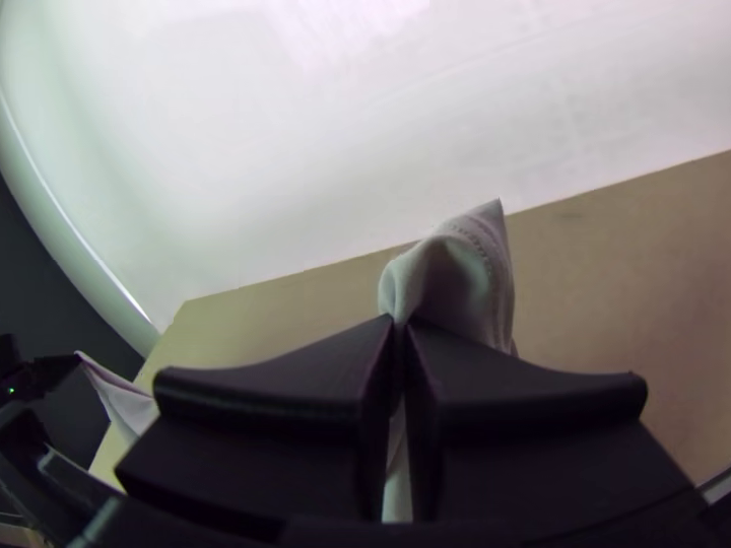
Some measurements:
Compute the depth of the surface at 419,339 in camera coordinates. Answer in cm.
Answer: 8.0 centimeters
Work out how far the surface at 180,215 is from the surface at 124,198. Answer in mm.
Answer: 198 millimeters
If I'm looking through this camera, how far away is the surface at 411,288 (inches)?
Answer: 4.0 inches
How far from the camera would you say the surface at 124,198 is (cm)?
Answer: 67.6 centimeters
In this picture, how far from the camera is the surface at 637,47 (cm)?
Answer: 25.3 centimeters
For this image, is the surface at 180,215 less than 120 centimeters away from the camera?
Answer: yes
